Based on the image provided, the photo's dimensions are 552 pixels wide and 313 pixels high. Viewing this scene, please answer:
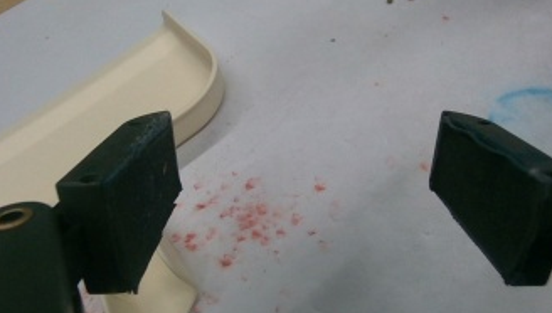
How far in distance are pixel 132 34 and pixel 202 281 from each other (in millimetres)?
194

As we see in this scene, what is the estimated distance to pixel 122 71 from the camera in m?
0.238

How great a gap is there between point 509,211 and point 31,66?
0.309m

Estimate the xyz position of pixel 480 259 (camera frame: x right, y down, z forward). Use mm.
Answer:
(74, 38, 130)

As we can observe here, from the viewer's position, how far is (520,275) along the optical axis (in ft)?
0.247

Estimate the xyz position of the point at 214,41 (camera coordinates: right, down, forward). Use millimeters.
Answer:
(-39, -74, 237)

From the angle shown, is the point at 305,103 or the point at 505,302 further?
the point at 305,103

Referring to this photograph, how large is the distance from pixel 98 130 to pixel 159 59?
5.9cm

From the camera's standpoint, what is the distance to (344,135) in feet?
0.568

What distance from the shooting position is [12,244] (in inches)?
2.56

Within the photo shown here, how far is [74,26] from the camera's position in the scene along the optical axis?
0.946ft

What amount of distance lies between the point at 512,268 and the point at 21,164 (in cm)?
23.9

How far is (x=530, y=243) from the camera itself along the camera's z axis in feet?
0.233

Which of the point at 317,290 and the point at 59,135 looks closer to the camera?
the point at 317,290

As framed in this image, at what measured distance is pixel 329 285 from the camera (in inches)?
5.39

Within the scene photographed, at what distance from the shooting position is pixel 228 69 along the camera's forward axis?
21.8cm

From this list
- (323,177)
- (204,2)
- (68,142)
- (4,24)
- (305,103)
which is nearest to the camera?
(323,177)

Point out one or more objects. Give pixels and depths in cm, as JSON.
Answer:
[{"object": "dustpan", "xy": [56, 140], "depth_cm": 21.6}]
